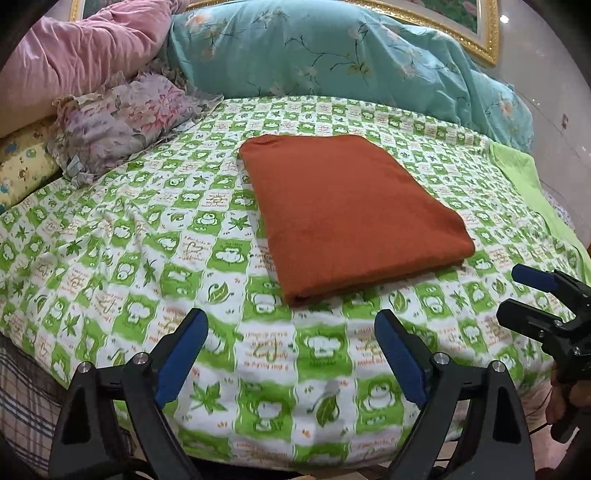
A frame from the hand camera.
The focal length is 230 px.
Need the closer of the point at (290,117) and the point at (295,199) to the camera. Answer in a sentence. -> Between the point at (295,199) and the point at (290,117), the nearer to the camera turns out to be the point at (295,199).
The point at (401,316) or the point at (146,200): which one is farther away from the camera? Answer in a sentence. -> Between the point at (401,316) and the point at (146,200), the more distant from the lens is the point at (146,200).
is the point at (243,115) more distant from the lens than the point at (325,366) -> yes
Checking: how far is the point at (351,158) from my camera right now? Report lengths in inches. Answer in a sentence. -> Looking through the camera, the point at (351,158) is about 12.3 in away.
